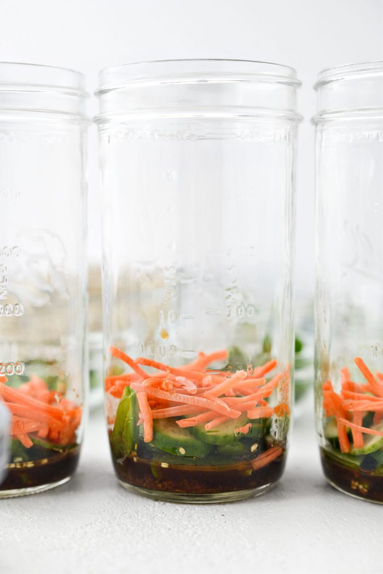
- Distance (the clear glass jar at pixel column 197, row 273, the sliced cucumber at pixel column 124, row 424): 71 mm
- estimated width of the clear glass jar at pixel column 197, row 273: 78 mm
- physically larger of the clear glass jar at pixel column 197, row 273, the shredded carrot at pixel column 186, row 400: the clear glass jar
